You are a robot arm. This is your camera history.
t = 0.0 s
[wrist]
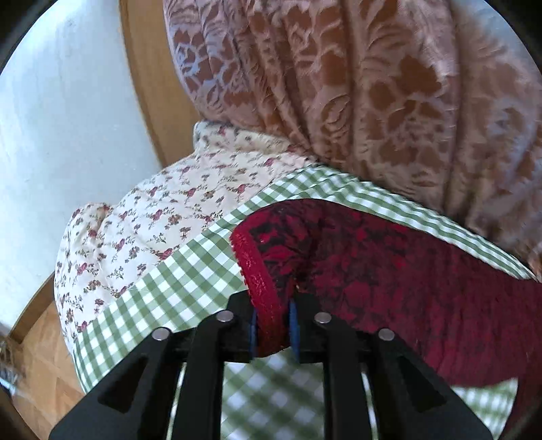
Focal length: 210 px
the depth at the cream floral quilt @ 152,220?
360 millimetres from the camera.

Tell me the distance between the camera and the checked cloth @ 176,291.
Looks like 240 millimetres.

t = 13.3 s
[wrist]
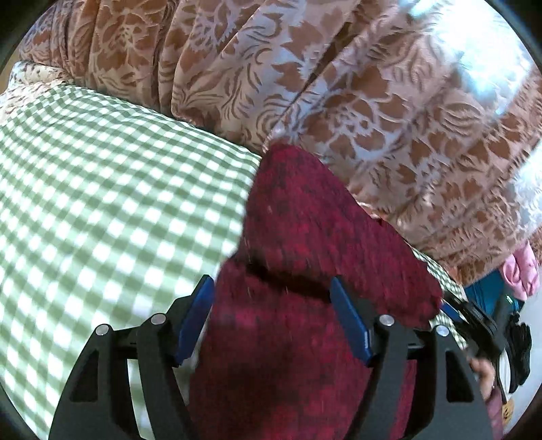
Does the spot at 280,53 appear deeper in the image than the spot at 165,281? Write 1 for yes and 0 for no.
1

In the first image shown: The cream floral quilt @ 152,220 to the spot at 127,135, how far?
roughly 1148 millimetres

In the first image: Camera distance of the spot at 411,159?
Estimated at 263 millimetres.

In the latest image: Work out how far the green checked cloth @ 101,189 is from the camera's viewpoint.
It's about 169 millimetres away.

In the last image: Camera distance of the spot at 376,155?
Depth: 347 millimetres.

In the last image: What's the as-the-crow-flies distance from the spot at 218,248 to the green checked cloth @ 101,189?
I'd say 150 millimetres.

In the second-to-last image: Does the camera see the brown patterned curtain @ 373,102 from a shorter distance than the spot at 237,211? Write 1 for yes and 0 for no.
1

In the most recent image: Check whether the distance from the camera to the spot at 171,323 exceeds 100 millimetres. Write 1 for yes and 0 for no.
0

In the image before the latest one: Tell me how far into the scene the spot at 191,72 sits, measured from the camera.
That's 372 millimetres.

